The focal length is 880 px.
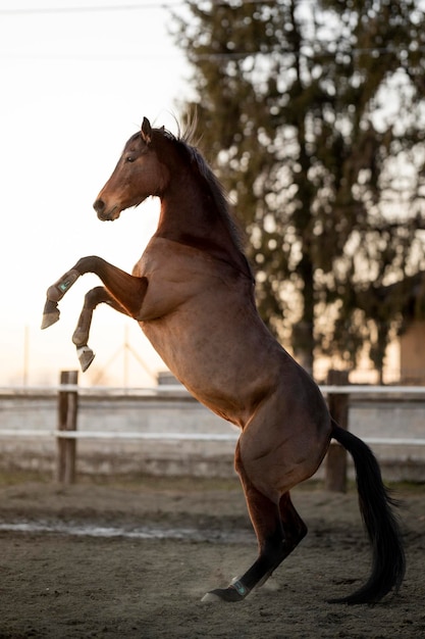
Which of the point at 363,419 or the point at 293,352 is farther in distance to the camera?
the point at 293,352

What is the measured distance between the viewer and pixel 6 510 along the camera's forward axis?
8.66 meters

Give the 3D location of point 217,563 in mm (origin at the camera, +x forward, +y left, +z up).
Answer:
(5848, -34, -1620)

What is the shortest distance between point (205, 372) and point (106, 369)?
11.7 meters

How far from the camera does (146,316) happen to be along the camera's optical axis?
15.2ft

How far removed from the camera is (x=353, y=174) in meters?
19.2

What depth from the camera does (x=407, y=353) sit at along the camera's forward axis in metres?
22.4

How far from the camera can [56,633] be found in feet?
12.3

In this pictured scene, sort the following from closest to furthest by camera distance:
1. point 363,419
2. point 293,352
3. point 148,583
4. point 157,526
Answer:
point 148,583
point 157,526
point 363,419
point 293,352

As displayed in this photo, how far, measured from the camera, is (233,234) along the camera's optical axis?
4.99m

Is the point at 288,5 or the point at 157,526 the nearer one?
the point at 157,526

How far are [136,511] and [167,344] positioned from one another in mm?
4412

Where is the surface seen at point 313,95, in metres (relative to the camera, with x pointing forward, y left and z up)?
(20.00, -2.29, 5.08)

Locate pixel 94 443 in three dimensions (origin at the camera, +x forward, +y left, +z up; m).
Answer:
(13.18, 1.77, -1.85)

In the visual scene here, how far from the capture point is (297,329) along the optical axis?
781 inches

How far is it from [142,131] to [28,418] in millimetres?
10118

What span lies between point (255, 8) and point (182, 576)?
17.5m

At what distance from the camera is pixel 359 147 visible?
19.1m

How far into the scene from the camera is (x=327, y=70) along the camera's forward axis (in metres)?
20.1

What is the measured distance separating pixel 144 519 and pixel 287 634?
15.5 ft

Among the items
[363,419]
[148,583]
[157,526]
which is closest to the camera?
[148,583]

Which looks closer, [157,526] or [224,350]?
[224,350]

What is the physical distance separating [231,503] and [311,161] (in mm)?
12539
